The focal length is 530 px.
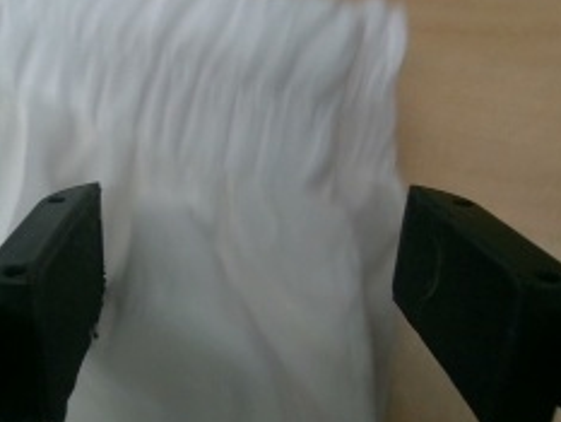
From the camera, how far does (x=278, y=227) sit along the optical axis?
122 mm

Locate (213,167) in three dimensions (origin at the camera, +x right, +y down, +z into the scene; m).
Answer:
(-0.018, -0.011, 0.134)

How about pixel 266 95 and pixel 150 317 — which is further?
pixel 266 95

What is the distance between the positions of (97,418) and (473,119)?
0.12 meters

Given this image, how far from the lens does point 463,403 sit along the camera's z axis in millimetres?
124

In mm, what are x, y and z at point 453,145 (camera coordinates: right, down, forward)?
(46, -18, 150)

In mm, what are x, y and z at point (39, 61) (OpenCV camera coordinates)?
(-76, -48, 156)

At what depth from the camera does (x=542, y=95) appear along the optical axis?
0.514ft

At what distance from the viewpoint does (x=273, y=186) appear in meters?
0.13

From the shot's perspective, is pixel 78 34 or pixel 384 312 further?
pixel 78 34

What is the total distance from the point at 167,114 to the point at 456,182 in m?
0.08

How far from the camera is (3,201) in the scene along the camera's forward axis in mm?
133

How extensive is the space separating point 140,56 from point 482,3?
0.11m

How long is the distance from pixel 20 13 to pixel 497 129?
0.15 m

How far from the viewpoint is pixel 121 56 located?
155mm

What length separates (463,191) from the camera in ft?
0.47

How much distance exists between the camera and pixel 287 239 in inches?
4.71

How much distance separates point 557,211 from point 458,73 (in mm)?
46

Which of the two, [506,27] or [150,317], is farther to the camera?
[506,27]

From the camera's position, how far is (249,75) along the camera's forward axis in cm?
14.5

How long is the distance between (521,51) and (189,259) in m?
0.12
